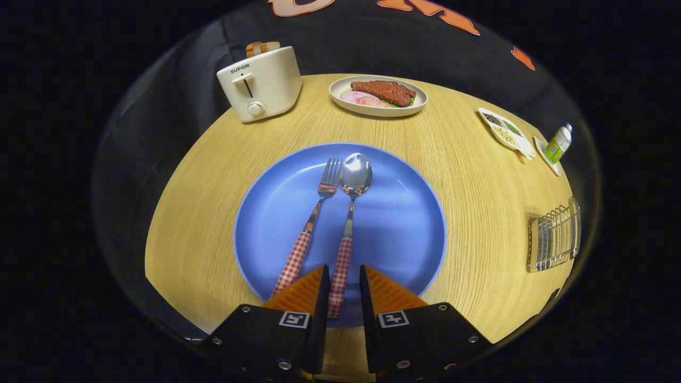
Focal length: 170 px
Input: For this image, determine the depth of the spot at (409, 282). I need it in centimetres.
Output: 13.4 centimetres.
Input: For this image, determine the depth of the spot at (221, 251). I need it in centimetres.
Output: 17.1 centimetres.
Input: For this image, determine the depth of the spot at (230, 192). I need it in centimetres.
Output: 21.3 centimetres.
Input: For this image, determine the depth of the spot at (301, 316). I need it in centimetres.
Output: 6.4 centimetres.
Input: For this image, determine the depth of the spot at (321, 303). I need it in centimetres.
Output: 8.8 centimetres.
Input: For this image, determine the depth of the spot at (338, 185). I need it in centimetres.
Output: 19.5 centimetres.
